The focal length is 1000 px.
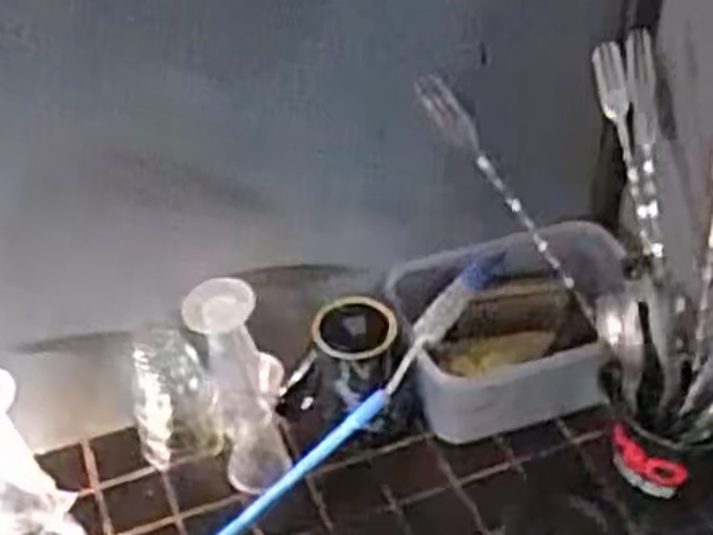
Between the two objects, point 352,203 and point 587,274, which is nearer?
point 352,203

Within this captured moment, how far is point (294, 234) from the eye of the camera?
73.2 cm

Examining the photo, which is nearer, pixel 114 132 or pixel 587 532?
pixel 114 132

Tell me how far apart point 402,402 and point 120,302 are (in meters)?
0.229

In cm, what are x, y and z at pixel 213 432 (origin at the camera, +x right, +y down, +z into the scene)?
(-11.3, 12.9, 78.2)

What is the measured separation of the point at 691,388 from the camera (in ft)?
2.258

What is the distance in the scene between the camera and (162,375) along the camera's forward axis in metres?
0.731

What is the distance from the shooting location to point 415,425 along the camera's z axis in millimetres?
790

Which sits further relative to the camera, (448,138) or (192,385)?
(192,385)

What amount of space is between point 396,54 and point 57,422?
16.64 inches

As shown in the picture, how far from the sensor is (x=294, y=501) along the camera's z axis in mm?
743

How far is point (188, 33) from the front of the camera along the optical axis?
53.1 centimetres

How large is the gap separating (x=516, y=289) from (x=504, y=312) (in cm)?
2.6

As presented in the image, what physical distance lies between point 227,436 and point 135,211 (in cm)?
20.4

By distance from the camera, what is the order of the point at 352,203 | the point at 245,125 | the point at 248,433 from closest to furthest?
the point at 245,125
the point at 352,203
the point at 248,433

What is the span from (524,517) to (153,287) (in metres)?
0.325

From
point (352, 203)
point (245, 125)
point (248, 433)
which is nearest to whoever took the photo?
point (245, 125)

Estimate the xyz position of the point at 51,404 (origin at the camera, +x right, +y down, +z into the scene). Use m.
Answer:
(-0.236, 0.106, 0.767)

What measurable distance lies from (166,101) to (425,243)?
25.0 centimetres

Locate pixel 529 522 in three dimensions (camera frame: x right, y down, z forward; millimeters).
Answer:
(128, 190, 747)

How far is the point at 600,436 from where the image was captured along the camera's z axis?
0.798 metres

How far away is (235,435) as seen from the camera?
0.783 m

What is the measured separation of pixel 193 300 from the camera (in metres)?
0.741
